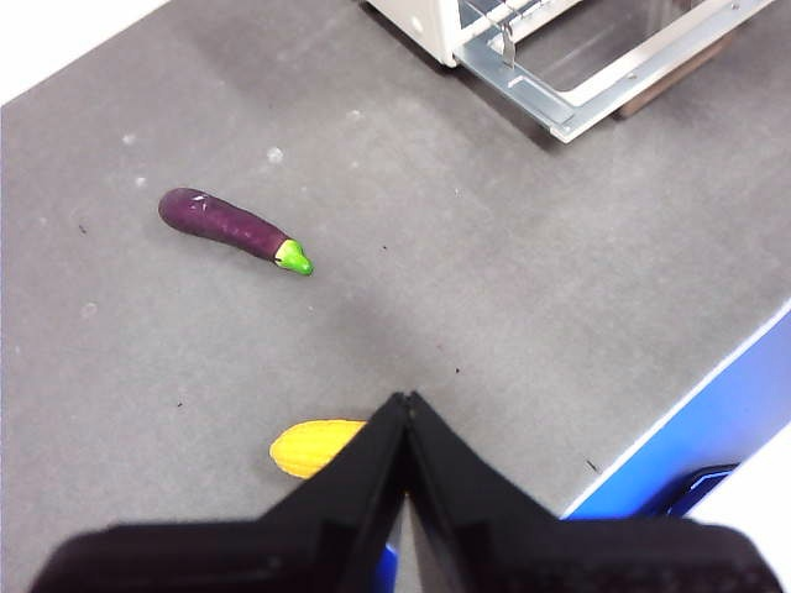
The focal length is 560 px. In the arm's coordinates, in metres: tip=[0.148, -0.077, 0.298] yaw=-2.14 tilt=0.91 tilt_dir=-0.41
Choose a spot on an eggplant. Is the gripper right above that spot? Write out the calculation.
Eggplant: at (228, 227)
Spot straight below the gripper: (496, 564)
Gap right in the image ≈ -0.212 m
Gap up in the image ≈ 0.272 m
Image right, in the arm's axes = (cos(yaw), sin(yaw)) = (cos(-2.14), sin(-2.14)) = (-0.539, -0.842)
Image up, in the arm's axes = (-sin(yaw), cos(yaw)) = (0.842, -0.539)
Move = gap right * image right + gap up * image up = -0.212 * (-0.539, -0.842) + 0.272 * (0.842, -0.539) = (0.343, 0.032) m
Goal = tip + move = (0.148, -0.077) + (0.343, 0.032) = (0.491, -0.045) m
Distance to move = sqrt(0.343^2 + 0.032^2) = 0.344 m
Lined up (within 0.02 m)? 0.344 >= 0.02, so no
